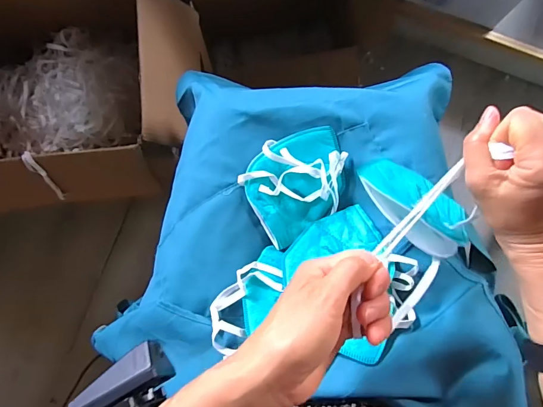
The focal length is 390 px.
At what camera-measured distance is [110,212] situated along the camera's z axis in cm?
90.7

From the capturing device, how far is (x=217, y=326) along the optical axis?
1.253 ft

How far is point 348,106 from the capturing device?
442 millimetres

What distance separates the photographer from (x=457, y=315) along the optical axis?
383 millimetres

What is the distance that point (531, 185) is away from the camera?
0.278 m

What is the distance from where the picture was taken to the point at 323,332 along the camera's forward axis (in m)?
0.243

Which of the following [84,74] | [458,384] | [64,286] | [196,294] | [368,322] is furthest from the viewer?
[64,286]

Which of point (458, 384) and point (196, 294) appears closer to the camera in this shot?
point (458, 384)

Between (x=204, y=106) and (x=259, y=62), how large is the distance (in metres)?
0.500

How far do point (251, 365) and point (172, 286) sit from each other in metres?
0.196

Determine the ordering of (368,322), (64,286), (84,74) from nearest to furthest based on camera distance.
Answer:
(368,322), (84,74), (64,286)

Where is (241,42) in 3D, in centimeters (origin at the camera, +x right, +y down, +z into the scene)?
(-6.9, -37.0, 89.3)

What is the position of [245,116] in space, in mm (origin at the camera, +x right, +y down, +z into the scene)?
(-30, -99, 445)

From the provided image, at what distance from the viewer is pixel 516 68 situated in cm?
85.1

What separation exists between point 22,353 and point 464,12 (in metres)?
1.237

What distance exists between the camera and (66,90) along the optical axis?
0.672 metres

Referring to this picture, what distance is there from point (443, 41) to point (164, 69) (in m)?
0.608

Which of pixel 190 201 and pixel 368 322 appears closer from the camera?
pixel 368 322

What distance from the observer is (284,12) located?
821mm

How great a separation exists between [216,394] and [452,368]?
0.754ft

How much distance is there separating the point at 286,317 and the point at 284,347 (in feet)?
0.063

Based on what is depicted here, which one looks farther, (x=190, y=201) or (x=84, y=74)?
(x=84, y=74)

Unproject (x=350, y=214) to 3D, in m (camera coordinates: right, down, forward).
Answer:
(0.088, 0.012, 0.435)
